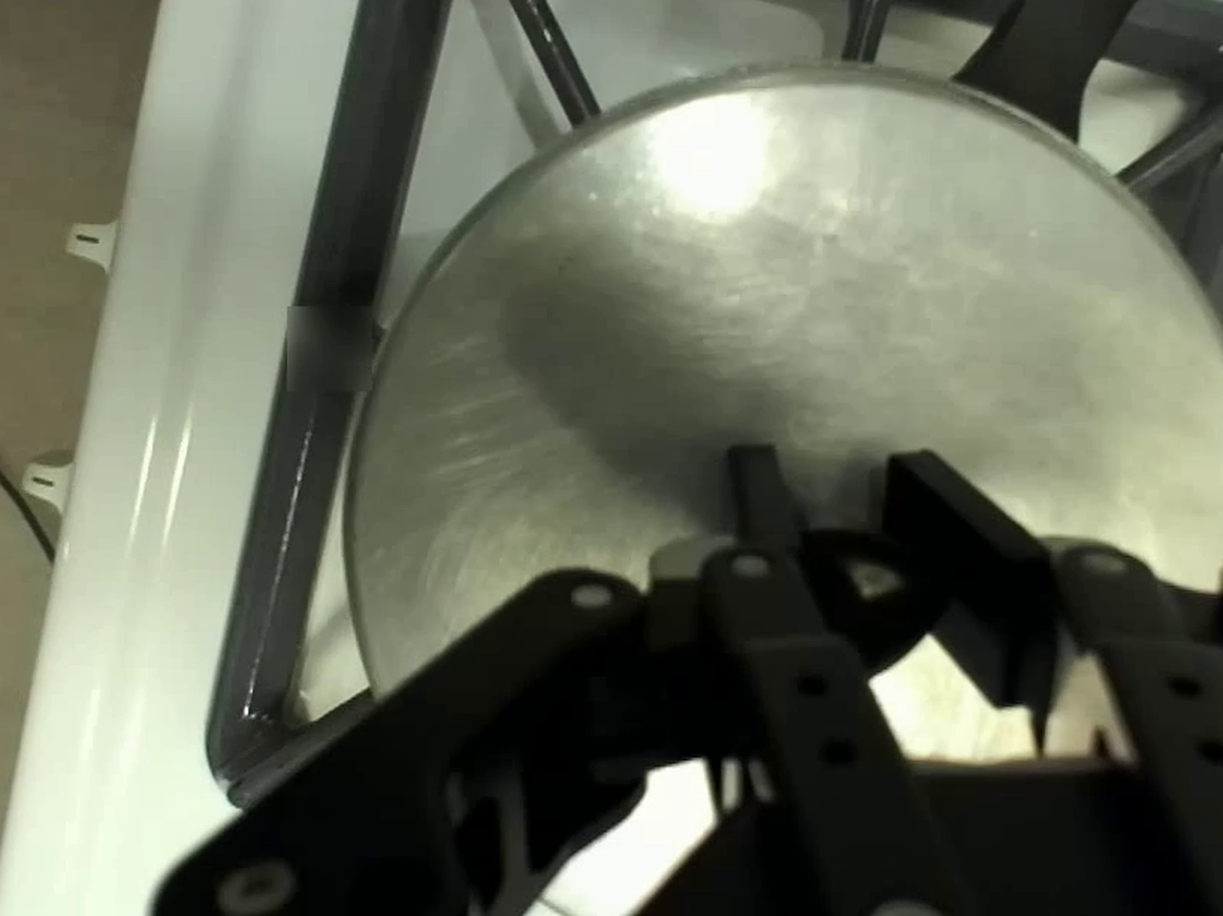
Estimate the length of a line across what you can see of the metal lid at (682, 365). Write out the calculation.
Actual size ≈ 13.1 cm
Opposite edges: (365, 405), (1203, 300)
Size in pixels = √((1203 - 365)² + (405 - 300)²) = 845 px
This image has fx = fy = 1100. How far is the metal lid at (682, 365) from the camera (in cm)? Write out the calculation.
Distance from the camera = focal length × actual size / size in pixels = 1100 × 13.1 / 845 = 17.1 cm
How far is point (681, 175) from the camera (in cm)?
16.6
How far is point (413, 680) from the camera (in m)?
0.10
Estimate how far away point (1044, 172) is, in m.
0.17
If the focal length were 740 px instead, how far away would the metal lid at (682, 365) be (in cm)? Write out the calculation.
Distance from the camera = focal length × actual size / size in pixels = 740 × 13.1 / 845 = 11.5 cm
